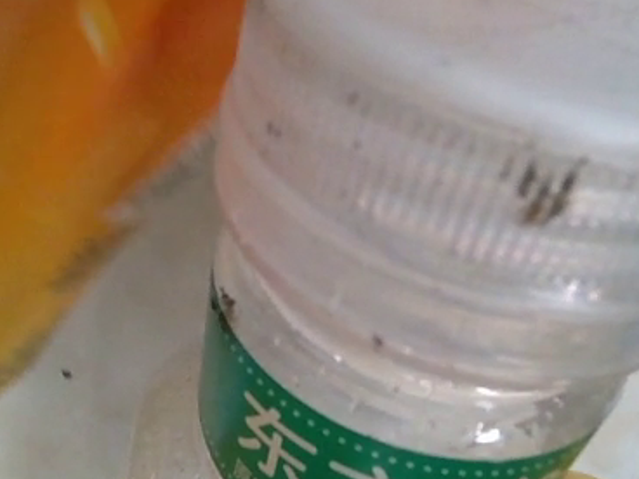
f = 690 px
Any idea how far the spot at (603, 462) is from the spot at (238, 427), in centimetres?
12.2 cm
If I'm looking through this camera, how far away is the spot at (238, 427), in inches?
2.8 in
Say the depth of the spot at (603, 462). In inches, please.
6.3 in
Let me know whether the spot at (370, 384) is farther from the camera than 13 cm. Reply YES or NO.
NO
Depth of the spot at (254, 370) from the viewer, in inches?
2.6 in
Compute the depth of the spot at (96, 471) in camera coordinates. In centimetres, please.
17.0 cm
